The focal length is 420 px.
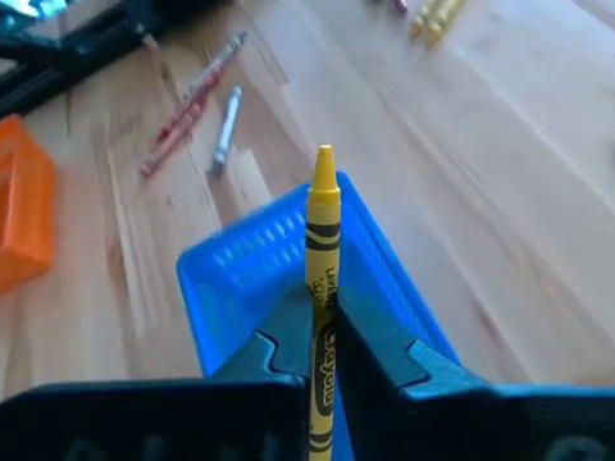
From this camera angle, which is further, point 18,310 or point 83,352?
point 18,310

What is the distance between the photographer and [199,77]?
15.89 inches

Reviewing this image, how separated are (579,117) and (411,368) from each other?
0.928 feet

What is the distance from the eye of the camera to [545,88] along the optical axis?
0.293 meters

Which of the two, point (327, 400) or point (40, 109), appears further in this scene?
point (40, 109)

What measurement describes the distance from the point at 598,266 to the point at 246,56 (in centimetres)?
33.6

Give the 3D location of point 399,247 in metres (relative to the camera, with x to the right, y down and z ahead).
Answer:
(0.059, 0.011, 0.273)

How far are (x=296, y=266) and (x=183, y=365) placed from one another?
4.03 inches

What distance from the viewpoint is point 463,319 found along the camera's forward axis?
24.3 cm

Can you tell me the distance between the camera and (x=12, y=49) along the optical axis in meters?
0.417

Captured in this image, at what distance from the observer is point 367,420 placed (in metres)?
0.073

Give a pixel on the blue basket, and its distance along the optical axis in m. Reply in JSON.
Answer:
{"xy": [259, 261], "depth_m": 0.273}

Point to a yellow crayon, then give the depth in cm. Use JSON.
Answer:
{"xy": [323, 243], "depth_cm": 10.0}

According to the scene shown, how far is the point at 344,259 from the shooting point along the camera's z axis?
27.8 cm

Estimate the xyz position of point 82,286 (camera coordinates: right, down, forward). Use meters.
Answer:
(-0.187, 0.046, 0.336)

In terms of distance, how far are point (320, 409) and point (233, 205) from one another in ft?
0.789

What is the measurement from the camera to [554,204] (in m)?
0.257

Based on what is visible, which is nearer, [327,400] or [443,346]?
[327,400]

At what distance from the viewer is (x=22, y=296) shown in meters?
0.351
